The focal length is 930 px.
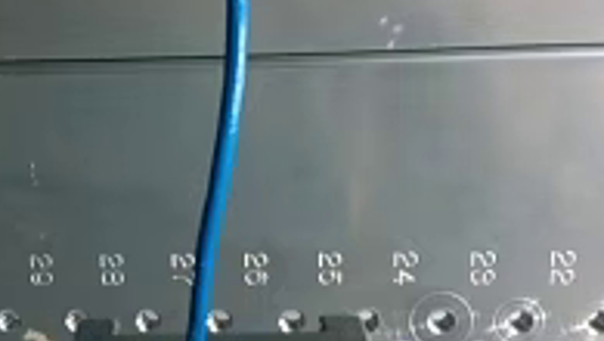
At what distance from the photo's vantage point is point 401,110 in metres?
0.25

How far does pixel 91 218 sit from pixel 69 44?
0.05m

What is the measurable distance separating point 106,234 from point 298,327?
5.9 cm

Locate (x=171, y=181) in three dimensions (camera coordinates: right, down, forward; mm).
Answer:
(-35, 3, 249)

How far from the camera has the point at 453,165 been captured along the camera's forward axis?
0.25m

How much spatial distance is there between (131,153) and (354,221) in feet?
0.20

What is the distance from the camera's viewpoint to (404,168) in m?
0.25

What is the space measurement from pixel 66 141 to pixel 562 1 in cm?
13.1

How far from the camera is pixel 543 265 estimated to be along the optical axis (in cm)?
25.2

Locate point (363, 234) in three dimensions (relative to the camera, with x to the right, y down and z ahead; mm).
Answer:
(16, 17, 251)

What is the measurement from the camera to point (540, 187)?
250mm

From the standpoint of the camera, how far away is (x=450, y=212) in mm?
250

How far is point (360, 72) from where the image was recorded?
245mm

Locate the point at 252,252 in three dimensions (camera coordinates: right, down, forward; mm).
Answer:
(-13, 22, 252)

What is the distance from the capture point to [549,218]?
25.1 cm

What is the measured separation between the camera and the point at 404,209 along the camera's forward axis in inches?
9.85

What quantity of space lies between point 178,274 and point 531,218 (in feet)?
0.31

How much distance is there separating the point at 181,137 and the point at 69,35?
0.129ft
